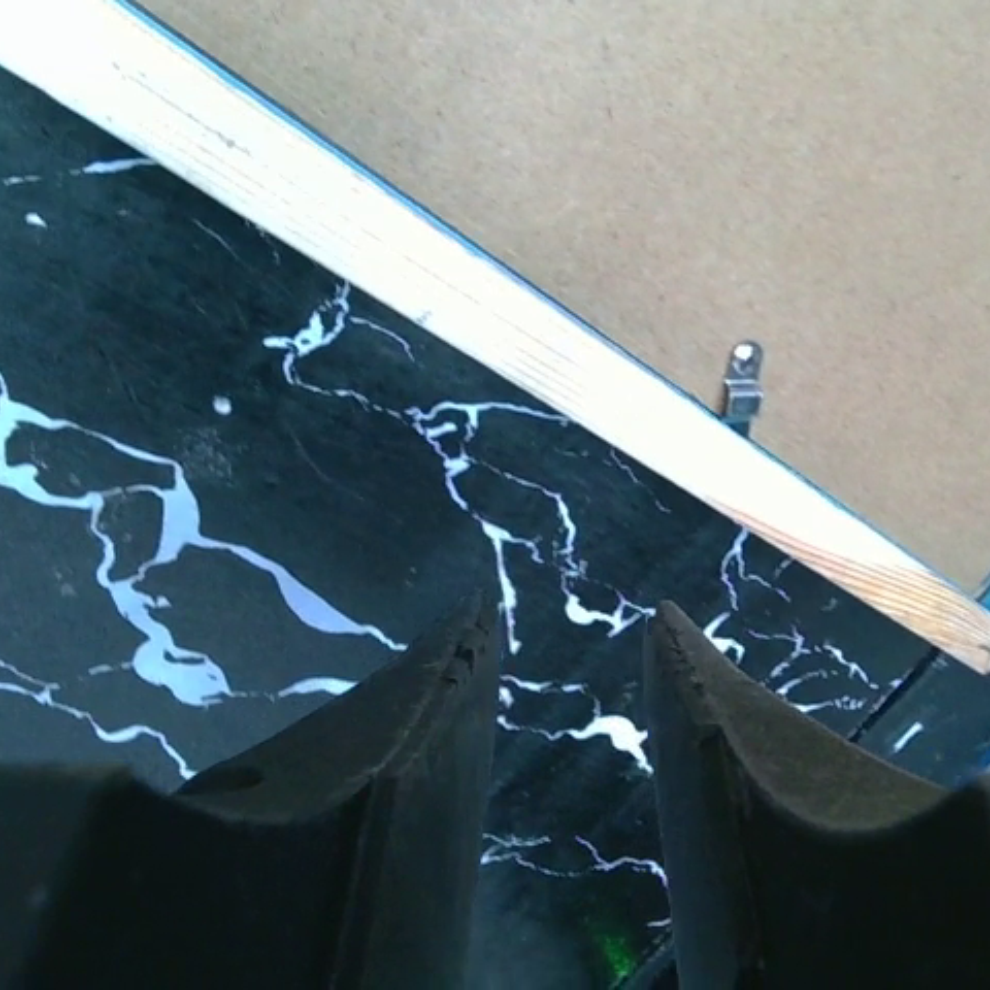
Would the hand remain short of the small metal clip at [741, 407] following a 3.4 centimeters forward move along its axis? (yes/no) yes
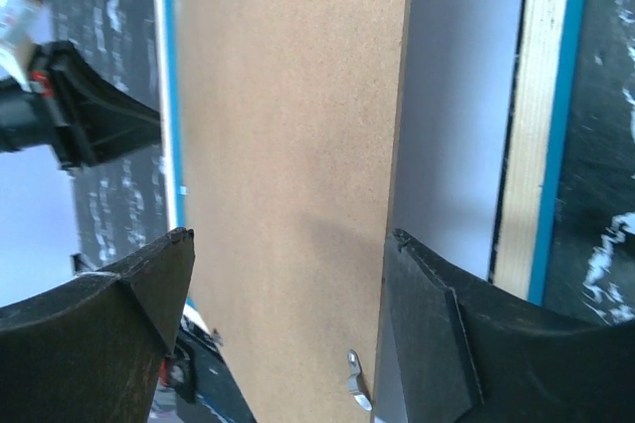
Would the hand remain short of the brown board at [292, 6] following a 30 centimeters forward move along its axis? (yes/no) no
